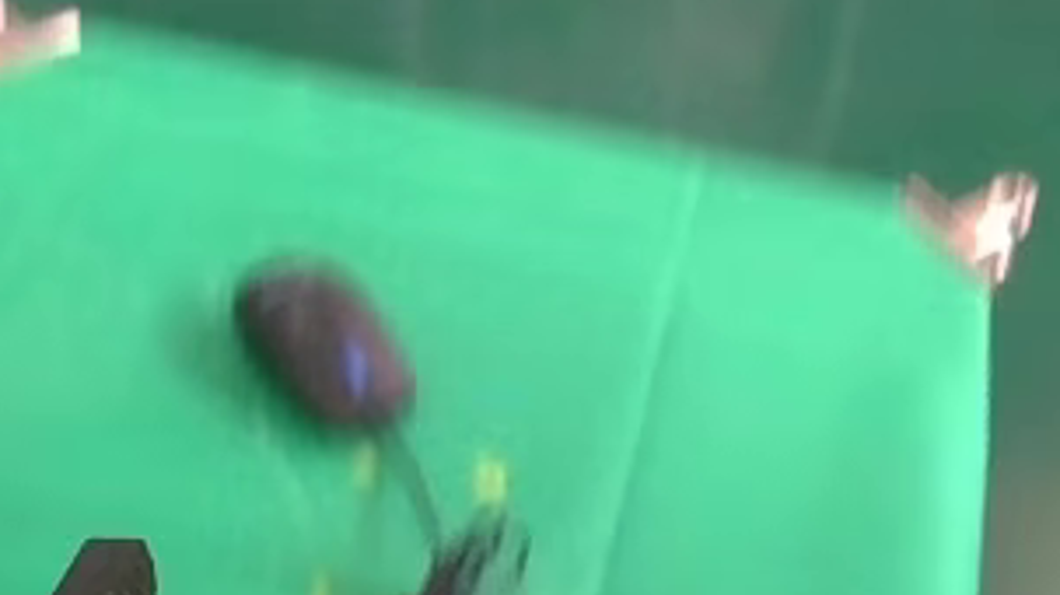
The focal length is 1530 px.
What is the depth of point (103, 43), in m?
0.771
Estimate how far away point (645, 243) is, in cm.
71.0
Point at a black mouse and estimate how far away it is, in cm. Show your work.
Pixel: (323, 348)
Edge pixels: (257, 270), (397, 422)
Size in pixels = √((397 - 257)² + (422 - 270)²) = 207 px
Real size ≈ 8.9 cm
Depth = focal length · real size / size in pixels = 1530 · 8.9 / 207 = 65.8 cm
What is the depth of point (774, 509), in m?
0.623
